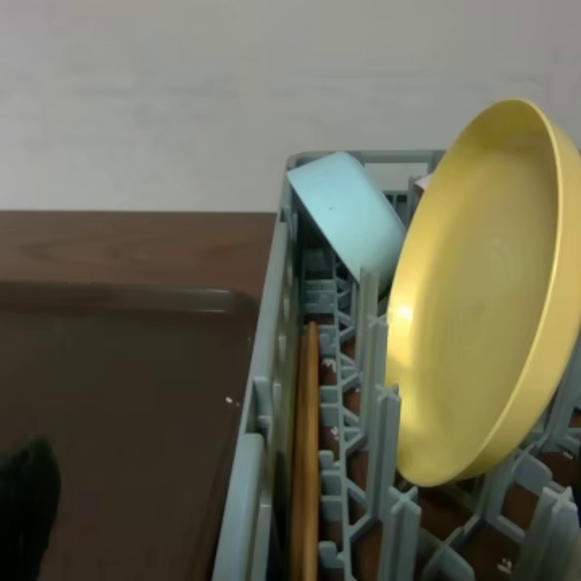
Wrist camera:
remaining gripper advance to the chopsticks at column 309, row 436: 0.161 m.
